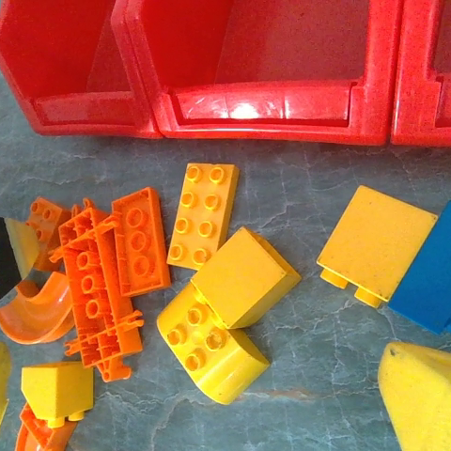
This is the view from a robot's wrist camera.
- Using pixel coordinates with the origin at the top-left corner, does the bin fronts near (256,103) have a smaller x value than the blue brick near (444,268)?
- Yes.
- If the bin fronts near (256,103) tows the blue brick near (444,268) behind it, which way is the pair heading in the image, left or right?
- Left.
- With y pointing up, when moving the mouse from the blue brick near (444,268) to the bin fronts near (256,103), is the vertical offset positive or negative?
- Positive.
